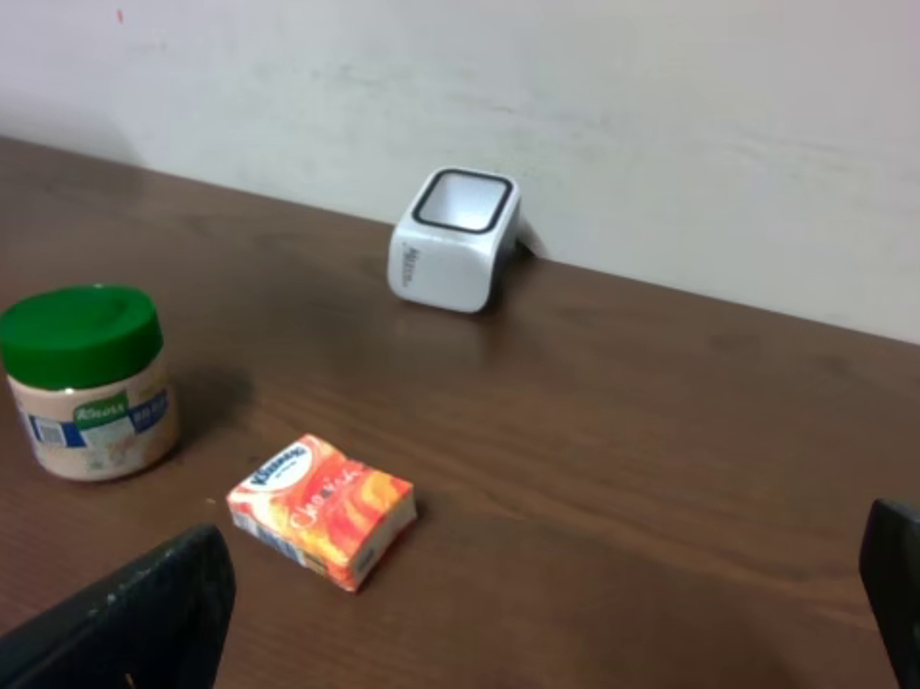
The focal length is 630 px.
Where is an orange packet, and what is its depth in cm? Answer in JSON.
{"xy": [322, 507], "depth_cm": 28.3}
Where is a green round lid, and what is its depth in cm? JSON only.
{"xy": [79, 333], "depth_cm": 28.8}
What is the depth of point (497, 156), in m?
0.60
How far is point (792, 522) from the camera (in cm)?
34.8
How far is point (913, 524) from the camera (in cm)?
8.2
